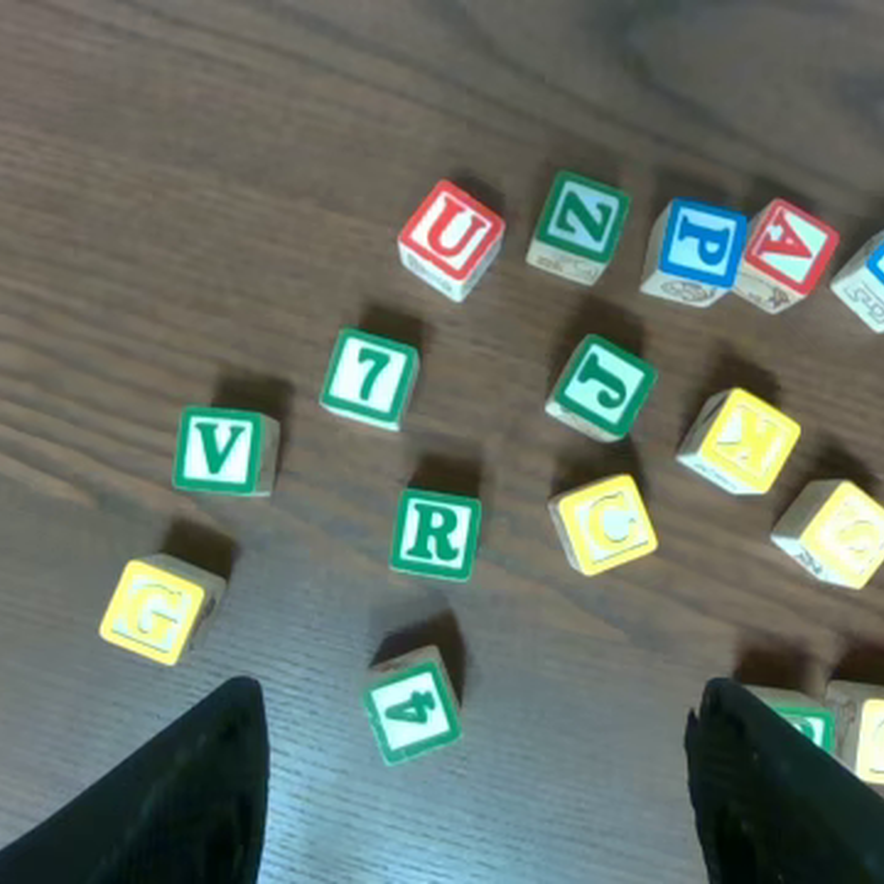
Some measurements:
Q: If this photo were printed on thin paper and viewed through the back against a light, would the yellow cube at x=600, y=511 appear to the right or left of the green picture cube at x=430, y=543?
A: Left
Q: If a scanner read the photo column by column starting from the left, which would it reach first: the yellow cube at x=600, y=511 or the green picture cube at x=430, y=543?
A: The green picture cube
